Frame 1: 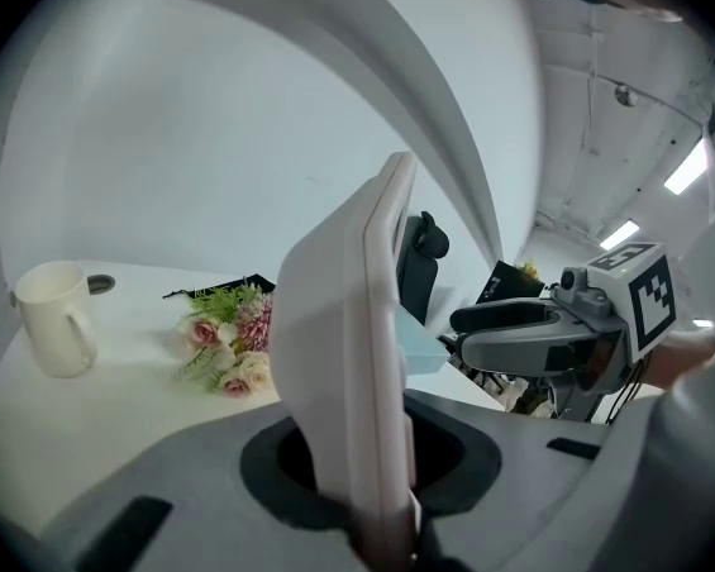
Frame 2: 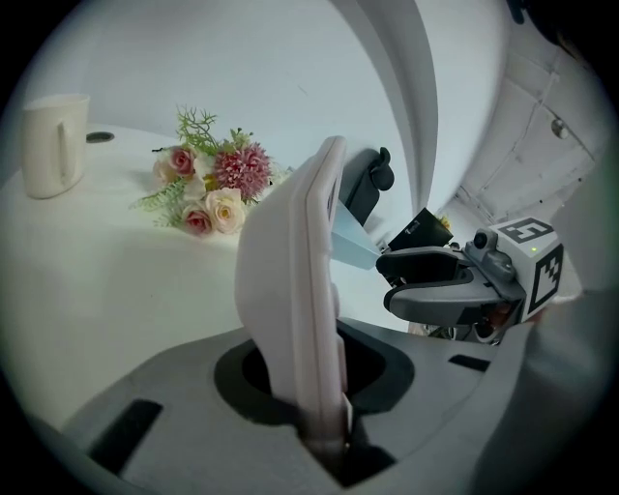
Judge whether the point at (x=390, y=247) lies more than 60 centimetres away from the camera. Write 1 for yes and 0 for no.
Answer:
1
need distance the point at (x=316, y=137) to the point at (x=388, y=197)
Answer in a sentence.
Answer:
Measured in 3D, the distance from the point at (x=316, y=137) to the point at (x=388, y=197) is 107.2 centimetres.
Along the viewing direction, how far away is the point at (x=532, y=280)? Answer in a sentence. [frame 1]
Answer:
The point at (x=532, y=280) is at a depth of 95.0 centimetres.
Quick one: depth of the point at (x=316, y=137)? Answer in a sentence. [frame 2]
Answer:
The point at (x=316, y=137) is at a depth of 49.3 centimetres.
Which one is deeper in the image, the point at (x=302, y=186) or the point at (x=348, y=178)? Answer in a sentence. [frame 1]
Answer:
Between the point at (x=348, y=178) and the point at (x=302, y=186), the more distant from the lens is the point at (x=348, y=178).
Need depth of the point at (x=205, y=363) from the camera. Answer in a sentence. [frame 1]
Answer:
From the lens, the point at (x=205, y=363) is about 17.0 centimetres away.
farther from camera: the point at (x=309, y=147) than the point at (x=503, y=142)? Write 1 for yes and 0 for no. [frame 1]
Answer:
0
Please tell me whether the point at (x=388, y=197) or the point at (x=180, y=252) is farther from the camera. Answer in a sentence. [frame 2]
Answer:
Of the pair the point at (x=388, y=197) and the point at (x=180, y=252), the one farther out is the point at (x=388, y=197).
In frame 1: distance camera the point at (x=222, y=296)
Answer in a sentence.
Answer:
The z-distance from the camera to the point at (x=222, y=296) is 19.6 centimetres.
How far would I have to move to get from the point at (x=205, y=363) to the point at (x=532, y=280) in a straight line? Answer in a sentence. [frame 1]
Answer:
The segment joining the point at (x=205, y=363) and the point at (x=532, y=280) has a length of 149.9 centimetres.
